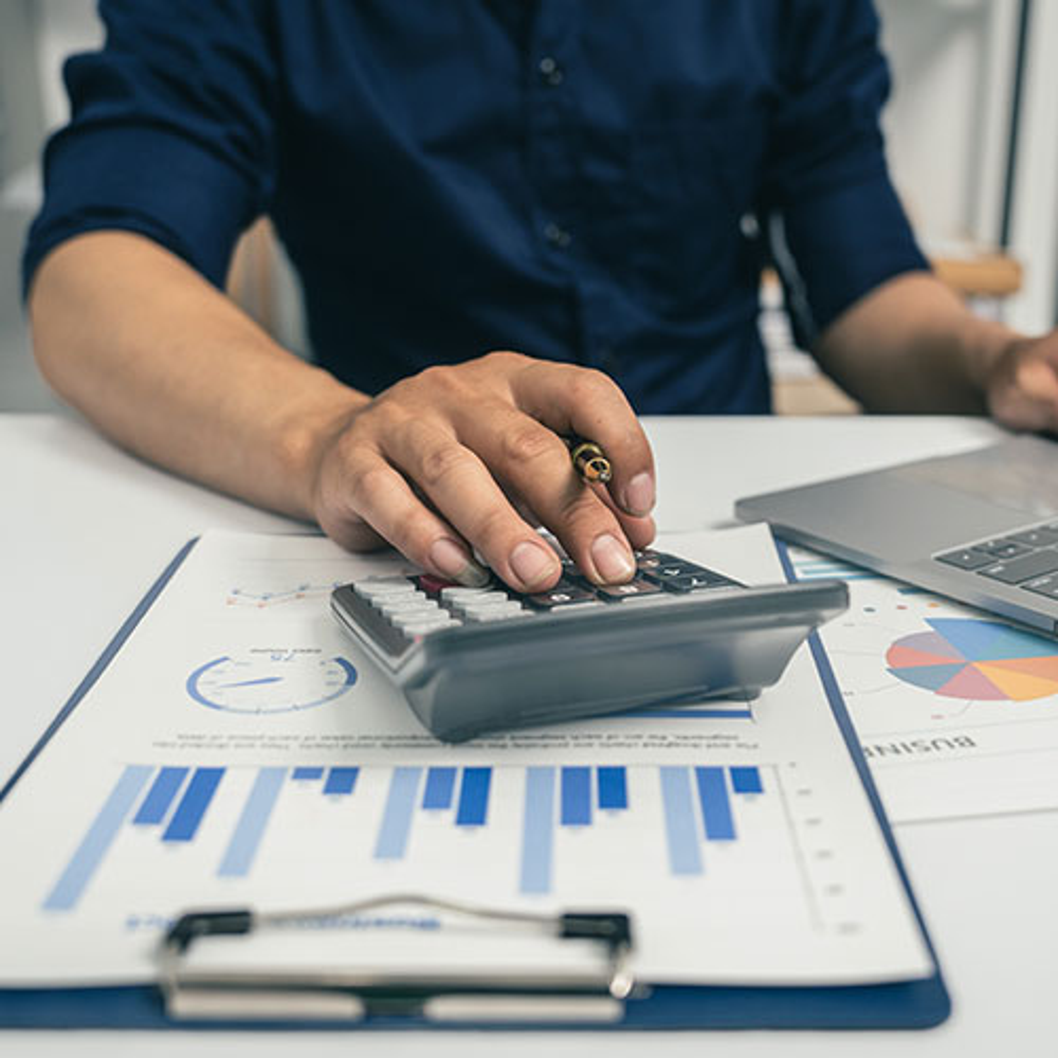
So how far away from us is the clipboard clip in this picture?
about 43.2 centimeters

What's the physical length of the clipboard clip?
about 11.9 centimeters

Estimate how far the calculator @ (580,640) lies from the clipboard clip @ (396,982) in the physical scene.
about 11.7 centimeters

